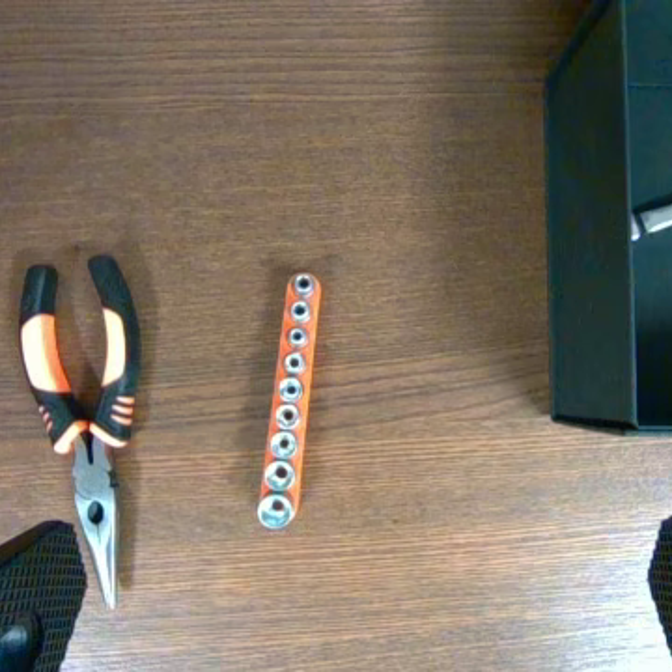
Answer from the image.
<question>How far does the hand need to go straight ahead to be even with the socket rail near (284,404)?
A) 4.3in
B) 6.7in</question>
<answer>B)</answer>
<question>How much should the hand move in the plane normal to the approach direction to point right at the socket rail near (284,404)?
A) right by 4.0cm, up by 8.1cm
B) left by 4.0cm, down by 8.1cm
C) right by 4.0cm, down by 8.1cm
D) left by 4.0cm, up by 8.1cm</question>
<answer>B)</answer>
